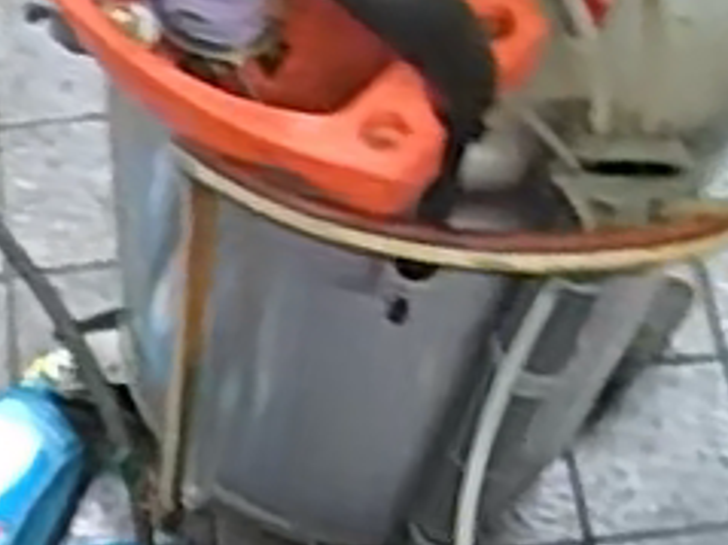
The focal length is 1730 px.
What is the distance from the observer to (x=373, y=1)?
59.4 centimetres

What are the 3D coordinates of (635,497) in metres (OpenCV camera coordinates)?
(0.217, 0.182, 1.418)

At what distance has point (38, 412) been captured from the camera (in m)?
1.394

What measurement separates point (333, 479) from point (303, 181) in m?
0.592

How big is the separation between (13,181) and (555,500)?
22.32 inches

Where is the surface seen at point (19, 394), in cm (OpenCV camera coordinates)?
(-28.2, 10.0, 140.2)

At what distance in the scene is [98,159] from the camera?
5.079ft

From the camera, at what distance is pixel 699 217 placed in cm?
70.2

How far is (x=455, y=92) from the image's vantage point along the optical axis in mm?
658

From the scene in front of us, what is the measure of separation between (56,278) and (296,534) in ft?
1.195

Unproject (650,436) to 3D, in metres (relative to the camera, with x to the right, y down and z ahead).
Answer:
(0.232, 0.135, 1.439)

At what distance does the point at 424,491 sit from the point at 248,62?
455mm

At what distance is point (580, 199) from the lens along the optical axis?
0.750 m

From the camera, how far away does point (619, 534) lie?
4.620 feet

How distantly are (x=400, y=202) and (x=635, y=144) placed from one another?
4.57 inches

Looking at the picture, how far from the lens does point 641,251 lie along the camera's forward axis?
0.699 meters

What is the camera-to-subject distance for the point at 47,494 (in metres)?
1.354
